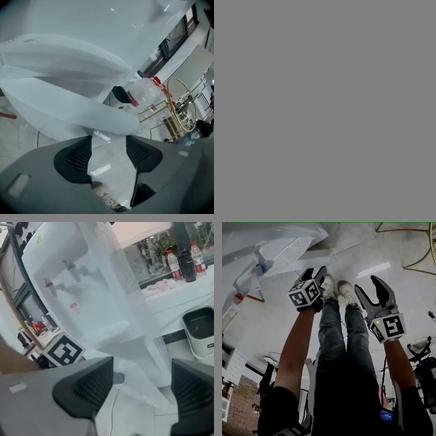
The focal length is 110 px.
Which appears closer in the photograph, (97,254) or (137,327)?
(97,254)

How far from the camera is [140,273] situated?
2.727 feet

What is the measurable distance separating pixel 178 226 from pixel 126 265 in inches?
22.56

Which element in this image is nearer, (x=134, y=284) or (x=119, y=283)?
(x=119, y=283)

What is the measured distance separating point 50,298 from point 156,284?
2.224 feet

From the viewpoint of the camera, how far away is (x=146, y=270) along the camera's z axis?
2.622 ft

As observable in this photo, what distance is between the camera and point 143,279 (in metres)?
0.86

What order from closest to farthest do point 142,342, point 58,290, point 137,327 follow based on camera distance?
point 137,327 < point 58,290 < point 142,342

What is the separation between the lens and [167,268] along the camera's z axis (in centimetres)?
71.1

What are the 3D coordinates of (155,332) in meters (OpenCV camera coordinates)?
(0.228, 0.025, 0.481)

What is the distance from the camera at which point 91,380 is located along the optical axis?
3.13 inches

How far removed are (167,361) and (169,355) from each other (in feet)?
0.53

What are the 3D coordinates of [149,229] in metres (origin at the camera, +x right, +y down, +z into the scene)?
(0.277, -0.758, 0.558)

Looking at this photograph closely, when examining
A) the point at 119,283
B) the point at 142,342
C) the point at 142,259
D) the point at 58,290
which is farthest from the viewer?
the point at 142,259

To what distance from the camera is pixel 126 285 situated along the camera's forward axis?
0.31m

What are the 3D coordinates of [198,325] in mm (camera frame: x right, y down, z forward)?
(512, 3, 467)

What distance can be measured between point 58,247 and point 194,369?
1.227 ft

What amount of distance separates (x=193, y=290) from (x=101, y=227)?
0.56 meters

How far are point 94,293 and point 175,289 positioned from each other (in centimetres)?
48.3

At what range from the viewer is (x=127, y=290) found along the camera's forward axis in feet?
1.01

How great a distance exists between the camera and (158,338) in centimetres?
49.2

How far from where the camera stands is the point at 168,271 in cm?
68.2

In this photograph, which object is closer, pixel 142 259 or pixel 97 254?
pixel 97 254
